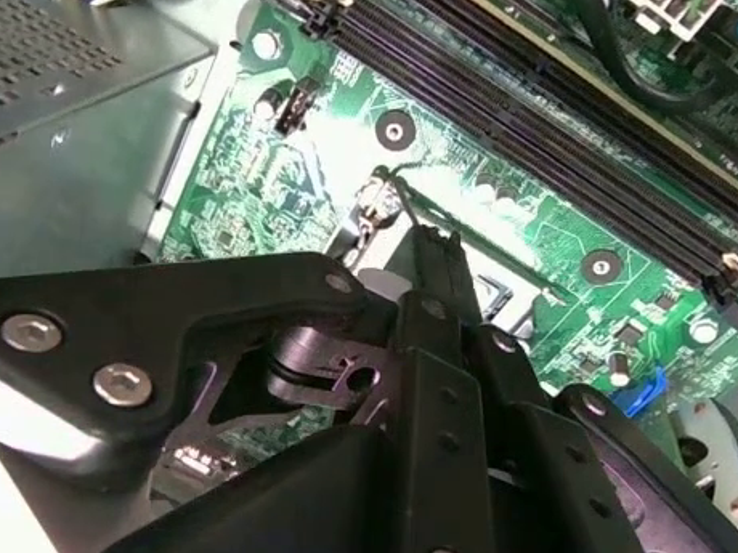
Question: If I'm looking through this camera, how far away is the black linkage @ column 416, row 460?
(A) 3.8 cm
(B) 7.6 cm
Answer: (B)

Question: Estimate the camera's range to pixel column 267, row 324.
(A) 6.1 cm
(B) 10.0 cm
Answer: (B)

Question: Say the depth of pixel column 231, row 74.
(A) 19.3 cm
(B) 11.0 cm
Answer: (A)

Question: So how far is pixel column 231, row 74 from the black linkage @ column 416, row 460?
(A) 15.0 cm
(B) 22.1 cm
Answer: (A)

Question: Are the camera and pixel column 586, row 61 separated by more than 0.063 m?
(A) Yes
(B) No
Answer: (A)

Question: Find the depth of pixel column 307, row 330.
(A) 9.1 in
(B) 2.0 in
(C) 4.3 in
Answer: (C)

